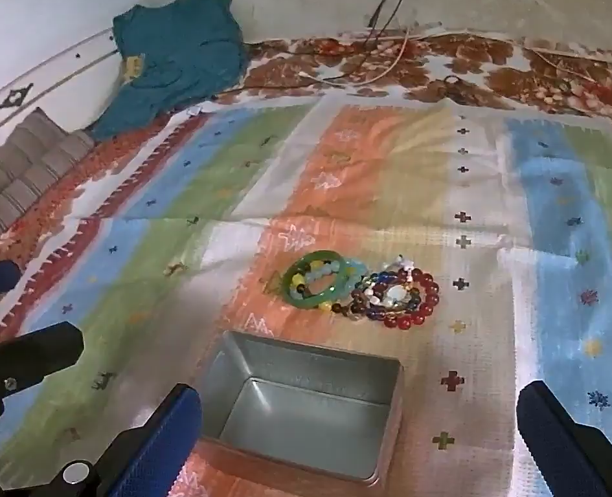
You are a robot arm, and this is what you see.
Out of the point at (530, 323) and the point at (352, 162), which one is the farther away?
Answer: The point at (352, 162)
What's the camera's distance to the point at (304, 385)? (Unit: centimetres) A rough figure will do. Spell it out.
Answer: Thirty-two centimetres
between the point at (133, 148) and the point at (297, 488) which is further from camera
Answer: The point at (133, 148)
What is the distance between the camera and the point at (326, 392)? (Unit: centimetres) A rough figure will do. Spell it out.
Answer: Thirty-two centimetres
